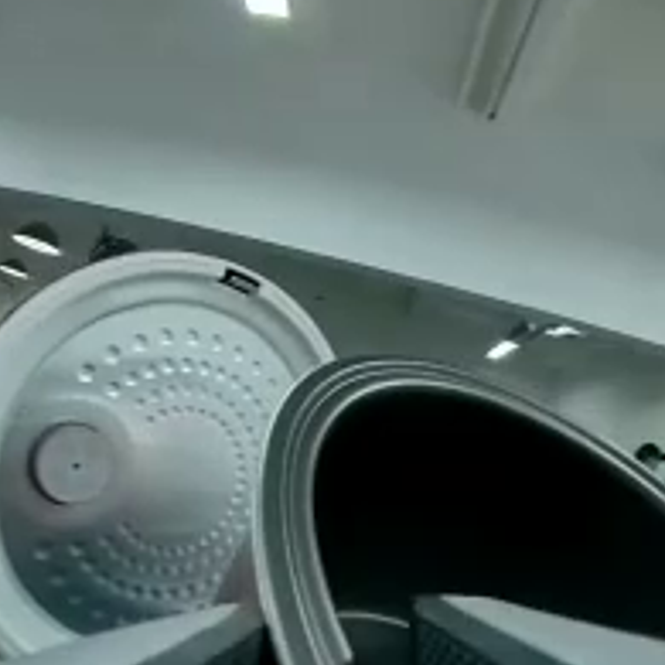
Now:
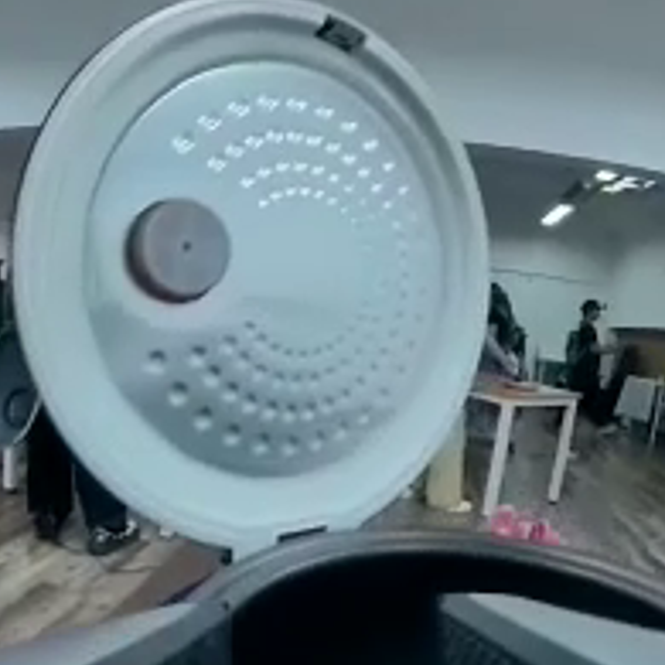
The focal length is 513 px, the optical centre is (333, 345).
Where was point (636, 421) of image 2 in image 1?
hidden
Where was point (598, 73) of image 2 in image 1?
[550, 228]
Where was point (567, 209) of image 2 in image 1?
[512, 346]
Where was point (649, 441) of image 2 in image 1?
hidden
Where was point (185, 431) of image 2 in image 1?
[60, 604]
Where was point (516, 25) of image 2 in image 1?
[480, 175]
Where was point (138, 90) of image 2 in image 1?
[56, 333]
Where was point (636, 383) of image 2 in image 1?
hidden
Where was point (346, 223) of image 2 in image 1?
[224, 440]
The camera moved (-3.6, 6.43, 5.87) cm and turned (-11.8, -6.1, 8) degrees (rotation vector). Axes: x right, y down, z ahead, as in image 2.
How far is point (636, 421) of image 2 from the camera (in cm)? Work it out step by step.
Match in image 1: hidden, so can't triangulate
Depth ≈ 503.1 cm
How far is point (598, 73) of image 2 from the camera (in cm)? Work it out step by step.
Match in image 1: (550, 228)
Lens distortion: too large to triangulate
Depth ≈ 259.2 cm
